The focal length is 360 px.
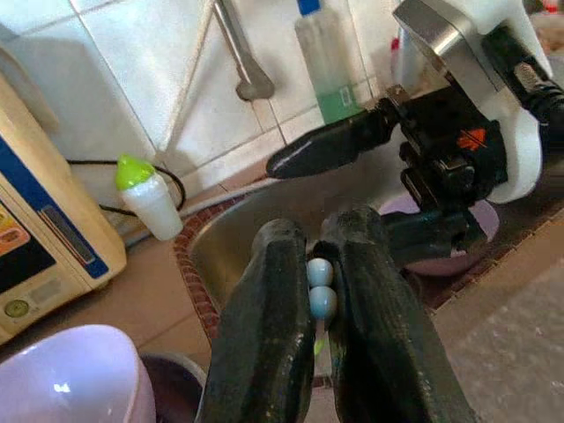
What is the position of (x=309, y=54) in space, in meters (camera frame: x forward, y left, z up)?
(0.538, -0.034, 0.242)

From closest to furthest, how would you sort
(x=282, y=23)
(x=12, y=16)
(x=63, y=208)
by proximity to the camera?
1. (x=63, y=208)
2. (x=12, y=16)
3. (x=282, y=23)

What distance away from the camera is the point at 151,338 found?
30.0 centimetres

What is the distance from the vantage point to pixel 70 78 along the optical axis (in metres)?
0.441

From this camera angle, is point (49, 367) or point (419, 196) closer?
point (419, 196)

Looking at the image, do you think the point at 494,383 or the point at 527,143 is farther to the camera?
the point at 494,383

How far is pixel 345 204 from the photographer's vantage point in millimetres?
556

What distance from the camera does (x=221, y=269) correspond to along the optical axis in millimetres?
457

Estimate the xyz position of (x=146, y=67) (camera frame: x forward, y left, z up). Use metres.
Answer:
(0.476, 0.191, 0.197)

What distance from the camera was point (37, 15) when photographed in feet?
1.358

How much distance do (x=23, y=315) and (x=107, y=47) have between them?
334mm

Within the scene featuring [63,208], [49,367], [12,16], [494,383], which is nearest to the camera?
[494,383]

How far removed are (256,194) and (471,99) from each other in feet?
1.233

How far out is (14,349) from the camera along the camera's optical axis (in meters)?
0.349

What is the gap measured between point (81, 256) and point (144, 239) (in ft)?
0.397

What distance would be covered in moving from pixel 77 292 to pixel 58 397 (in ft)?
0.499

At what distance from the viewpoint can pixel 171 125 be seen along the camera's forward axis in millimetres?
499

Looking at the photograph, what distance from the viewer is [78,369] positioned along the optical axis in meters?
0.227

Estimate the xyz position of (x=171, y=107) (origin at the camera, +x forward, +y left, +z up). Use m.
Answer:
(0.502, 0.166, 0.149)

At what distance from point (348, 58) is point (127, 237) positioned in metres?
0.467

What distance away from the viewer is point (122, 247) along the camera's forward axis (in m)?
0.400

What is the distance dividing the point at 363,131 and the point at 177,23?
0.395 m

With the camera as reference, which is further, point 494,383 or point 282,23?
point 282,23
